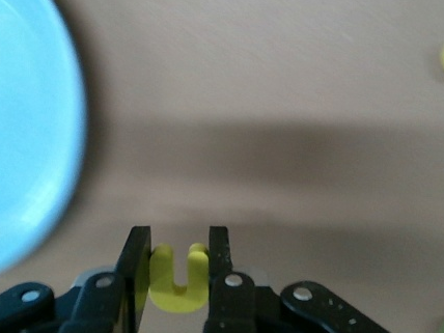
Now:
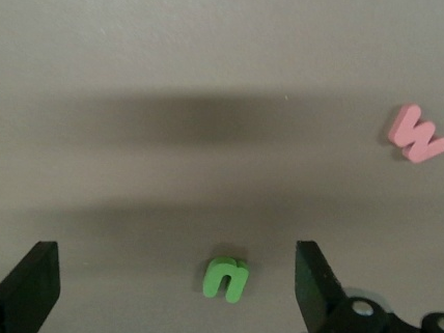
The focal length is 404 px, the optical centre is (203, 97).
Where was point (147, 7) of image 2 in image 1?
[403, 4]
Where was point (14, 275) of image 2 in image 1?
on the gripper
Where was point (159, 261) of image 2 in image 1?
[382, 307]
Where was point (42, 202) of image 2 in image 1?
[254, 218]
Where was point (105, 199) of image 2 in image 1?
[326, 224]
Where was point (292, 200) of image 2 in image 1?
out of view
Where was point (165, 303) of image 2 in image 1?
out of view
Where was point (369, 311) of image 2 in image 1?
on the gripper
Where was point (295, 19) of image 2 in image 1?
out of view
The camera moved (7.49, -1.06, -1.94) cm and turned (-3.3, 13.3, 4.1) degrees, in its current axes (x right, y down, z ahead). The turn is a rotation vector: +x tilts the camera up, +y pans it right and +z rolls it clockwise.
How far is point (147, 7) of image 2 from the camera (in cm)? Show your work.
Same point in image 1: (403, 4)
Lens distortion: small
Corrected for the turn = (403, 4) rotated by (3.3, -13.3, -4.1) degrees = (291, -23)
Shift in x = 291 - 147 = 144 px
Pixels from centre = 291 - 203 = 88 px
Depth = (focal length × move right - pixels from centre × move ahead) / shift = (404 × 7.49 - 88 × (-1.94)) / 144 = (3025.96 - (-170.72)) / 144 = 3196.68 / 144 = 22.2 cm
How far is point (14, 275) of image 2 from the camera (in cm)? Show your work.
Same point in image 1: it moves with the camera, so can't triangulate
Depth ≈ 12.3 cm
